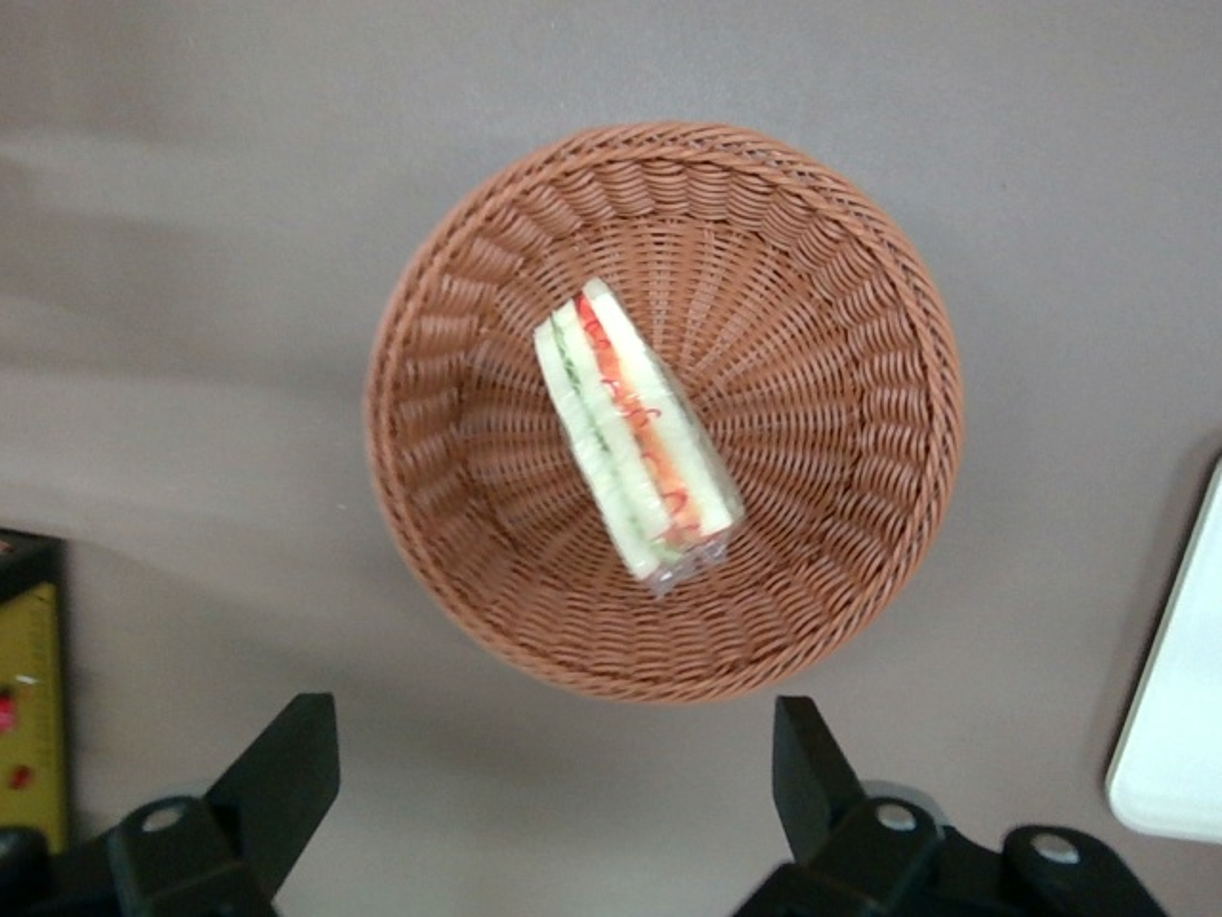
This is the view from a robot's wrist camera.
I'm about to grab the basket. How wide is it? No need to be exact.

29cm

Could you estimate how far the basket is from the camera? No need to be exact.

37cm

